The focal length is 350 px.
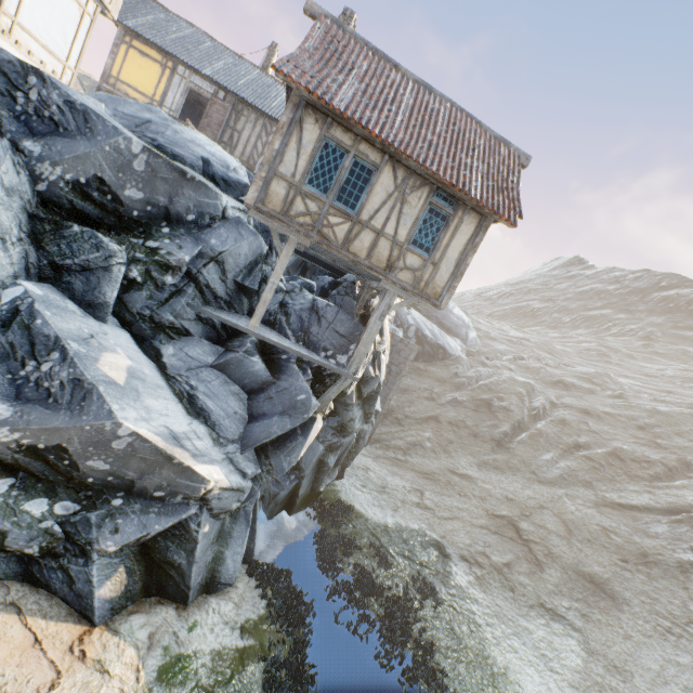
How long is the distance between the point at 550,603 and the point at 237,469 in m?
14.4

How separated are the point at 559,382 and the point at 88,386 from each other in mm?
42942

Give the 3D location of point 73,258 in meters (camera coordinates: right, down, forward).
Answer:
(-5.56, -1.79, 7.05)

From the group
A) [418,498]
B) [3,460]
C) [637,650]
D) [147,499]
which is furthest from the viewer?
[418,498]

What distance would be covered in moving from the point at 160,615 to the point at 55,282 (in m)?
7.36

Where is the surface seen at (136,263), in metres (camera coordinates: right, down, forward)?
(-5.03, -1.99, 8.31)

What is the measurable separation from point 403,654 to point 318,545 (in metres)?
4.37

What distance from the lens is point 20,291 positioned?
5961 mm

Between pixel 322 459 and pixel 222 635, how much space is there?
6827mm

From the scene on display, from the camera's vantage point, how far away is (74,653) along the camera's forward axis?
5.96 meters

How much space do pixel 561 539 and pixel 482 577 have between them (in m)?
6.37

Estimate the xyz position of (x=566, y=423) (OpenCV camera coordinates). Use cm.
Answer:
(1858, 653, 2922)

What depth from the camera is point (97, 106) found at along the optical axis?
8.32m

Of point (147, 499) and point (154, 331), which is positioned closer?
point (147, 499)

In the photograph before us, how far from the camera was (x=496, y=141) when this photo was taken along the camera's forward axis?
1155 cm

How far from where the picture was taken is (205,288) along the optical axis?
9.74m

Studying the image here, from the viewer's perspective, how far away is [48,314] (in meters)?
6.07

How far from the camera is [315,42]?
9.41 metres

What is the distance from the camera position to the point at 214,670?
23.4 ft

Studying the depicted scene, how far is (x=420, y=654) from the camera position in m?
10.5

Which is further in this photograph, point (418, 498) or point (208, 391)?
point (418, 498)

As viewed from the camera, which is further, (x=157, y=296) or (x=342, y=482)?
(x=342, y=482)

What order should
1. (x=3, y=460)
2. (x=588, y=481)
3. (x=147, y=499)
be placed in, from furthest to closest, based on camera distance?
1. (x=588, y=481)
2. (x=147, y=499)
3. (x=3, y=460)
